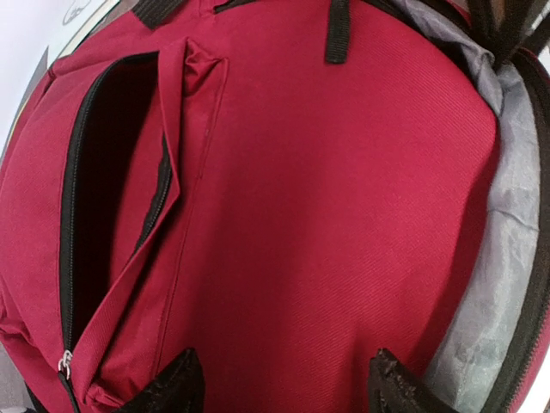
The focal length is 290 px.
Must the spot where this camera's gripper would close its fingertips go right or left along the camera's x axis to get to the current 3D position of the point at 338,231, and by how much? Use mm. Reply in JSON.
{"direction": "right", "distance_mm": 21}

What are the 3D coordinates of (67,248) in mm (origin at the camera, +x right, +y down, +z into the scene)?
(-108, 16, 117)

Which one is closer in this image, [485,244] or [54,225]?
[485,244]

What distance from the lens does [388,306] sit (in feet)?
0.33

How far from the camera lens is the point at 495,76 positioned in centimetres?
9.0

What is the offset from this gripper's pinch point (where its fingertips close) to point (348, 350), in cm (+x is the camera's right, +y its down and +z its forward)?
(2.5, 0.0, 1.1)

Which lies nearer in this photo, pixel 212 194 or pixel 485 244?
pixel 485 244

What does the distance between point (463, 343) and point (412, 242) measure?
0.140ft

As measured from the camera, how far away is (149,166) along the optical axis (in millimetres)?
153

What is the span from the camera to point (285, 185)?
126 millimetres

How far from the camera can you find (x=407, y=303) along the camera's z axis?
0.327 ft

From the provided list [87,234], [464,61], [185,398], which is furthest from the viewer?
[87,234]

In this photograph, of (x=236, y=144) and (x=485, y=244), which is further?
(x=236, y=144)

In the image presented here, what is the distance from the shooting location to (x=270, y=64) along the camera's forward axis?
139 millimetres

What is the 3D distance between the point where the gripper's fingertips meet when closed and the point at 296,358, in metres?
0.02

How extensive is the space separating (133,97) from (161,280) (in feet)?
0.35

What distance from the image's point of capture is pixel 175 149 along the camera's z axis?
13.8 cm

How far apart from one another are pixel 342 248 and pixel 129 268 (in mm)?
96

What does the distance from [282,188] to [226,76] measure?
0.08m

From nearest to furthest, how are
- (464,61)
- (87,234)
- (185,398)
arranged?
(185,398), (464,61), (87,234)

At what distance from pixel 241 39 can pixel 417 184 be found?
0.422ft

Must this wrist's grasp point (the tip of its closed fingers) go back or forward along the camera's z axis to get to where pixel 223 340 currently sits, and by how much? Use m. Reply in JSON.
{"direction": "forward", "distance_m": 0.032}

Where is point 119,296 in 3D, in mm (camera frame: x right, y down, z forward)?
(-79, 39, 121)

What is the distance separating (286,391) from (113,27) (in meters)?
0.29

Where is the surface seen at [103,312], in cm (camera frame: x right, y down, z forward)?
(-8.6, 4.7, 11.6)

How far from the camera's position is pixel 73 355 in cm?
11.1

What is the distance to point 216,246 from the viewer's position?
0.446ft
